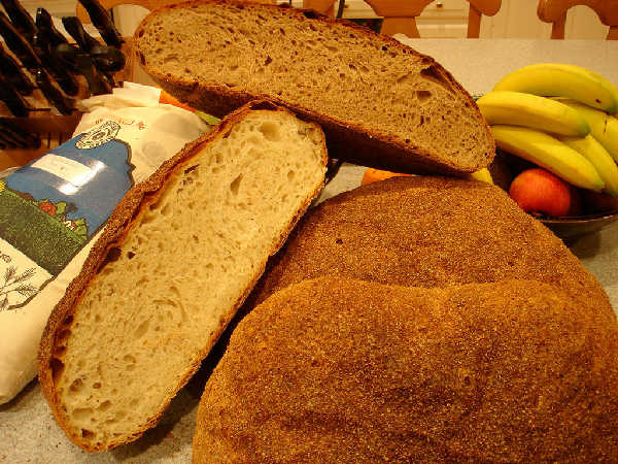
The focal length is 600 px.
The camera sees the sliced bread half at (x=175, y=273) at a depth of 52.4 centimeters.
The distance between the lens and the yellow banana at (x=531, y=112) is 66.2 centimeters.
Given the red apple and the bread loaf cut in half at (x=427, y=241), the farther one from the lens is the red apple.
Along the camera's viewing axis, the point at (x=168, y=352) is 52.3 centimeters out.
